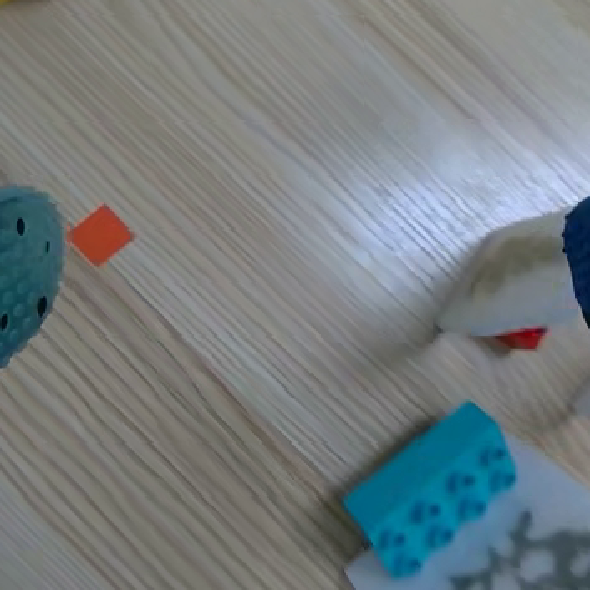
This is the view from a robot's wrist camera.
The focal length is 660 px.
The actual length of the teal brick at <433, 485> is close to 6.4cm.
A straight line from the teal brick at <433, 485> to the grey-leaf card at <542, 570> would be 4.7cm long.
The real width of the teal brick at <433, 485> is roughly 3.7cm.
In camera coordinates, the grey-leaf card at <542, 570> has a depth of 23.2cm.
